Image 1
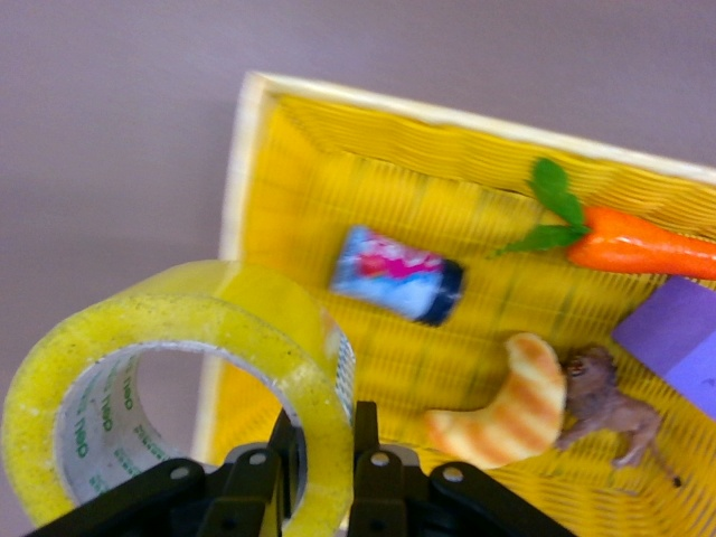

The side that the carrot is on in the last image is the right.
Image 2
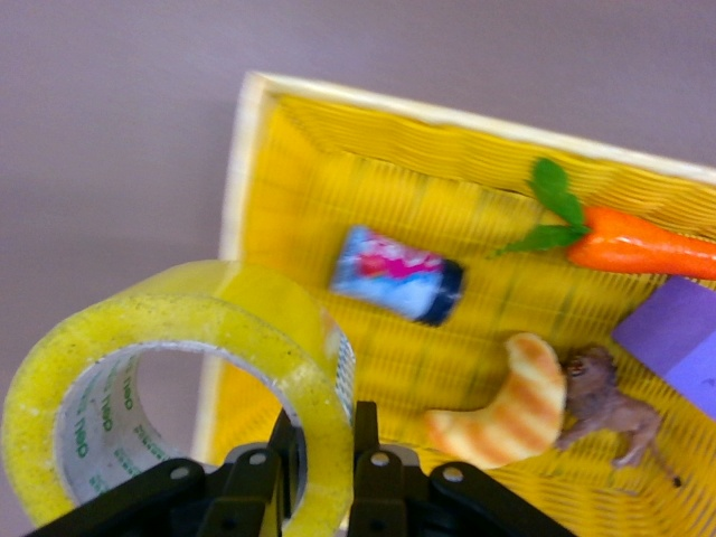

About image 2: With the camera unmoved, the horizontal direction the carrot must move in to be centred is left.
